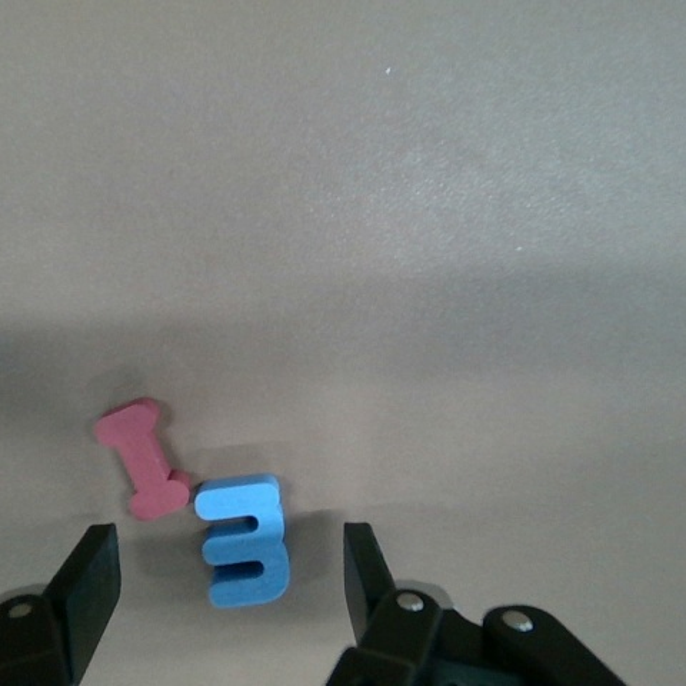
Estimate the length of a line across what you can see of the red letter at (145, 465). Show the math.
Actual span ≈ 3.3 cm
Opposite edges: (122, 406), (165, 514)
Span in pixels = √((165 - 122)² + (514 - 406)²) = 116 px
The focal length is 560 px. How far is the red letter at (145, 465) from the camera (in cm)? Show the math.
Depth = focal length × actual span / span in pixels = 560 × 3.3 / 116 = 15.9 cm
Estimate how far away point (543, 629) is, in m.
0.100
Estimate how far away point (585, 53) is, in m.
0.152
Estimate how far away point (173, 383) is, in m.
0.161
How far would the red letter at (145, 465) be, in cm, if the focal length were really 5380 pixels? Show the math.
Depth = focal length × actual span / span in pixels = 5380 × 3.3 / 116 = 153.1 cm
